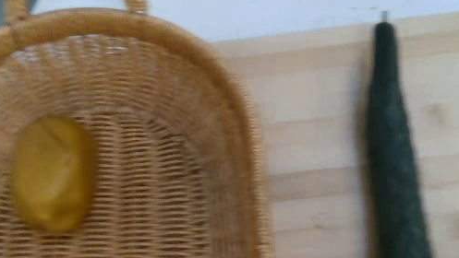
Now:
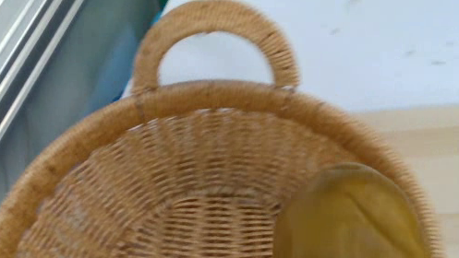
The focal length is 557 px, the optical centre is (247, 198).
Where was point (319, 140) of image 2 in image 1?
[175, 59]
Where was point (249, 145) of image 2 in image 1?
[123, 67]
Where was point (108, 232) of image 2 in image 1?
[6, 148]
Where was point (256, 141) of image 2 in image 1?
[128, 64]
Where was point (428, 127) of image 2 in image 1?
[286, 49]
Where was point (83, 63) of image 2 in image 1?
hidden
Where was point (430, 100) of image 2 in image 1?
[294, 27]
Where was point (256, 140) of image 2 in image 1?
[127, 63]
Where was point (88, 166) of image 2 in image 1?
out of view
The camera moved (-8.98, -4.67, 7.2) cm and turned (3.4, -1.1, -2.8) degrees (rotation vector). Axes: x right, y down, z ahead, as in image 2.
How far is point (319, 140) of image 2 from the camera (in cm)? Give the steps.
Same point in image 1: (175, 59)
Lens distortion: small
With the camera's turn undone = (175, 59) rotated by (-3.4, 1.1, 2.8) degrees = (193, 91)
Parallax in x = 193 − 319 = -126 px
Pixels from centre = 193 − 247 = -54 px
Depth = (focal length × move right − pixels from centre × move ahead) / parallax = (557 × (-8.98) − (-54) × 7.2) / (-126) = (-5001.86 − (-388.8)) / (-126) = -4613.06 / (-126) = 36.6 cm
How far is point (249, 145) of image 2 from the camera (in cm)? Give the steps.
Same point in image 1: (123, 67)
Lens distortion: small
With the camera's turn undone = (123, 67) rotated by (-3.4, 1.1, 2.8) degrees = (141, 96)
Parallax in x = 141 − 249 = -108 px
Pixels from centre = 141 − 247 = -106 px
Depth = (focal length × move right − pixels from centre × move ahead) / parallax = (557 × (-8.98) − (-106) × 7.2) / (-108) = (-5001.86 − (-763.2)) / (-108) = -4238.66 / (-108) = 39.2 cm
